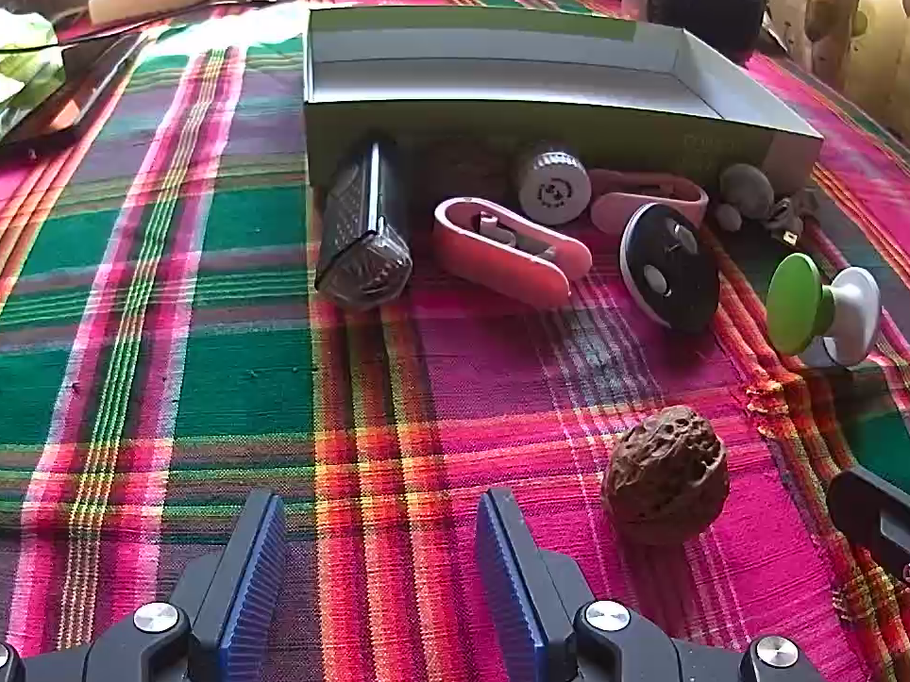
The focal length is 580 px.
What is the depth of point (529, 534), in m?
0.10
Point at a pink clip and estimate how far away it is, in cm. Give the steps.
Pixel: (484, 242)
Edge pixels: (435, 222), (574, 281)
Size in the image = √((574 − 435)² + (281 − 222)²) = 151 px
Physical size ≈ 4.5 cm
Depth = focal length × physical size ÷ size in the image = 580 × 4.5 ÷ 151 = 17.3 cm
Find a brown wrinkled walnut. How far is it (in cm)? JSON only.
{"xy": [667, 468], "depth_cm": 10.7}
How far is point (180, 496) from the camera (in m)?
0.13
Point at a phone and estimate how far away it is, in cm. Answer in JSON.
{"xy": [33, 127], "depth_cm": 26.5}
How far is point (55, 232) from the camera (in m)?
0.20
